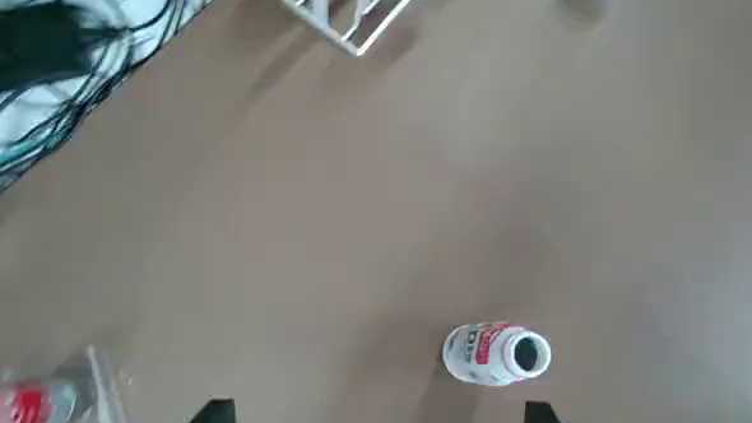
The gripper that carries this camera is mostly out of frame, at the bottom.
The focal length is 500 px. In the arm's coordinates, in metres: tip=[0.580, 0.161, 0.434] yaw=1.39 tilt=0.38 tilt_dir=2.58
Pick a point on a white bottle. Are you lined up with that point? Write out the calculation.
White bottle: at (482, 353)
Spot straight below the gripper: (355, 374)
Offset right in the image ~ 0.114 m
Offset up in the image ~ 0.022 m
Image right, in the arm's axes = (cos(yaw), sin(yaw)) = (cos(1.39), sin(1.39)) = (0.180, 0.984)
Image up, in the arm's axes = (-sin(yaw), cos(yaw)) = (-0.984, 0.180)
Move = offset right * image right + offset up * image up = 0.114 * (0.180, 0.984) + 0.022 * (-0.984, 0.180) = (-0.001, 0.116) m
Target = tip + move = (0.580, 0.161) + (-0.001, 0.116) = (0.579, 0.277) m
Distance to move = sqrt((-0.001)**2 + 0.116**2) = 0.116 m
Lined up (within 0.02 m)? 0.116 >= 0.02, so no
